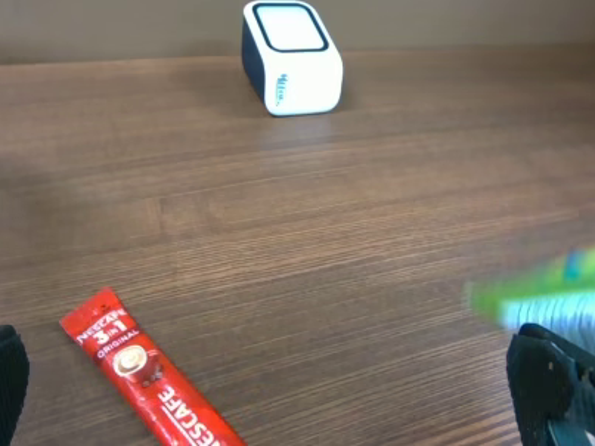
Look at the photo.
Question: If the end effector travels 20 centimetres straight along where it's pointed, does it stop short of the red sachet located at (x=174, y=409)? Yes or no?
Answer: no

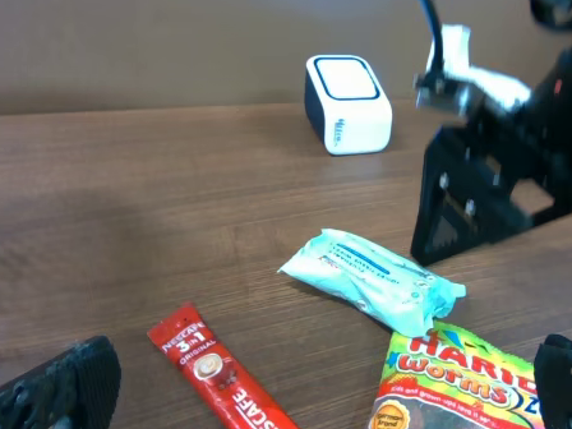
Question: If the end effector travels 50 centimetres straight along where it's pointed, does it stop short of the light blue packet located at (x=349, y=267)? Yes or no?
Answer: no

